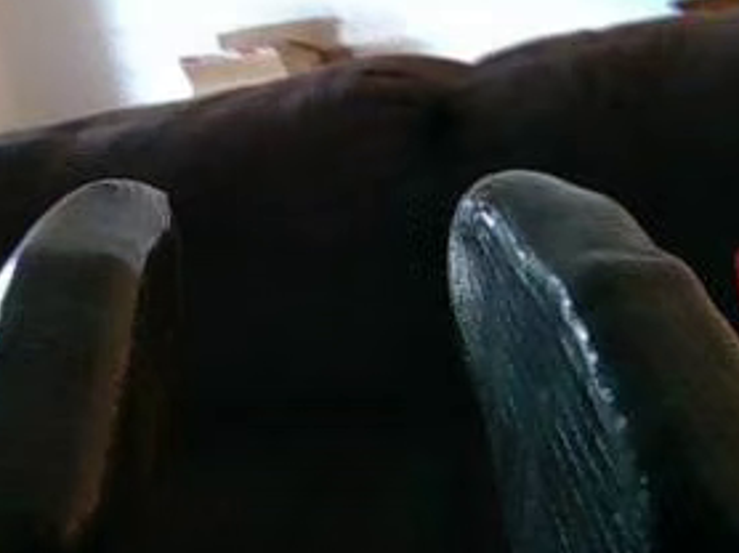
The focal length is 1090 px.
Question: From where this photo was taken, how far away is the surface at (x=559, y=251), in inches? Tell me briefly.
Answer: The surface at (x=559, y=251) appears at a camera distance of 3.1 in.

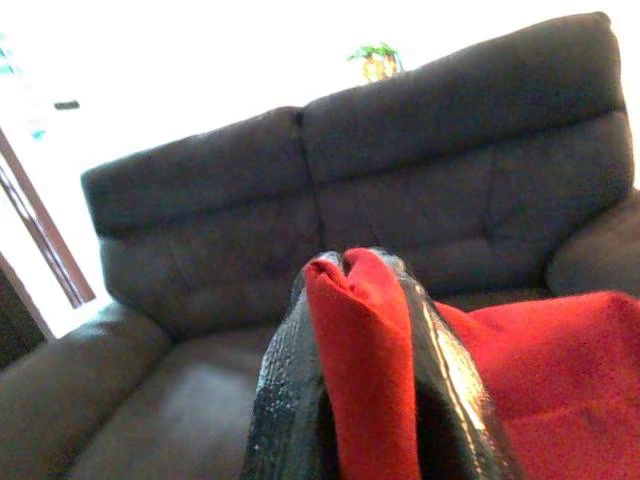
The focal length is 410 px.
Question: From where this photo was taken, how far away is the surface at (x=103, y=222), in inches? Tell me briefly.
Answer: The surface at (x=103, y=222) appears at a camera distance of 44.2 in.

